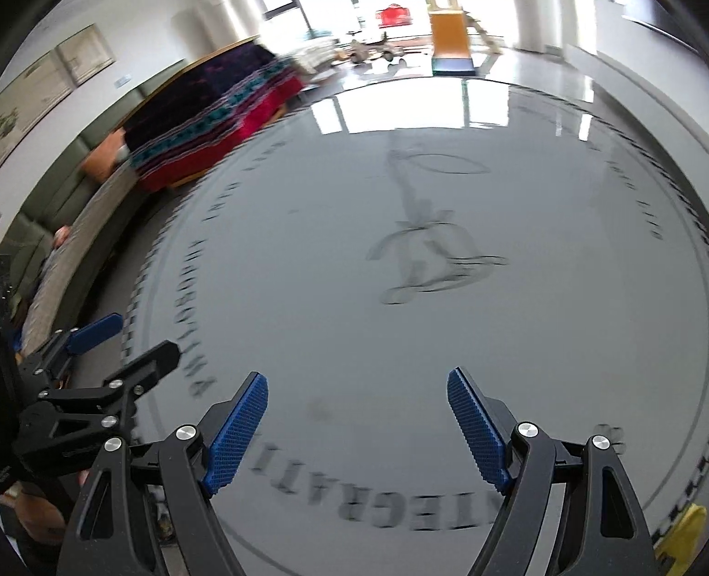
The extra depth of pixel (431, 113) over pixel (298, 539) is 0.215 m.
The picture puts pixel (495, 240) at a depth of 0.196 m.
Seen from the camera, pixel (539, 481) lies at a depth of 0.046 m.
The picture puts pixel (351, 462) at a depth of 0.142 m.
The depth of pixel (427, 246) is 0.210 m.
